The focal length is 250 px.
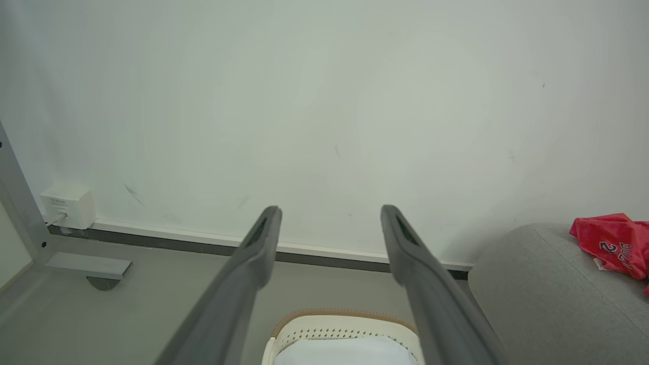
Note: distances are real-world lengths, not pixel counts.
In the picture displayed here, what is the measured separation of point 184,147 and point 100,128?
0.178 m

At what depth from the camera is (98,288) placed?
1.772 ft

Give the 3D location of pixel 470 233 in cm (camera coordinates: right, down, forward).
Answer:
(43.1, 12.1, 72.4)

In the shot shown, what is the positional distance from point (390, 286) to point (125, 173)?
2.490 feet

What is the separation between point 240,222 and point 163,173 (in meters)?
0.217

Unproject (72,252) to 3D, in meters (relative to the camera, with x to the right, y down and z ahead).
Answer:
(-0.654, 0.155, 0.607)

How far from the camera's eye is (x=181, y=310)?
0.553m

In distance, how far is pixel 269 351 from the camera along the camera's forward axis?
0.365m

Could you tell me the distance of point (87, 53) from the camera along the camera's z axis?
1.443 feet

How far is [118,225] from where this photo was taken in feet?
2.060

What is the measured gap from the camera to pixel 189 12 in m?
0.421

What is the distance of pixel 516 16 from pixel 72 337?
106.4 centimetres

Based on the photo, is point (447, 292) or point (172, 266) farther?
point (172, 266)

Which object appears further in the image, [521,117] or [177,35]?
[521,117]

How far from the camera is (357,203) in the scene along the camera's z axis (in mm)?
646

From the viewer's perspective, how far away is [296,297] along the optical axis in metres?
0.644

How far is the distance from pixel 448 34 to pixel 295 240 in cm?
59.2

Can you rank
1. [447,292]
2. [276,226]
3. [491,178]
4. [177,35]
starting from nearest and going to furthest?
1. [447,292]
2. [276,226]
3. [177,35]
4. [491,178]

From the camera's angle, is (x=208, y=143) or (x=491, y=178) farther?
(x=491, y=178)

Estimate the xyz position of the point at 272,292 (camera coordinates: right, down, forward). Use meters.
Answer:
(-0.137, 0.261, 0.641)

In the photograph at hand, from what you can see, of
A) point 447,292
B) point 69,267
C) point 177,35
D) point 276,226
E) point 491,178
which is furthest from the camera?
point 491,178

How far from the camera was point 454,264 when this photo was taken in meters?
0.769

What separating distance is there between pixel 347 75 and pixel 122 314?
2.283 feet
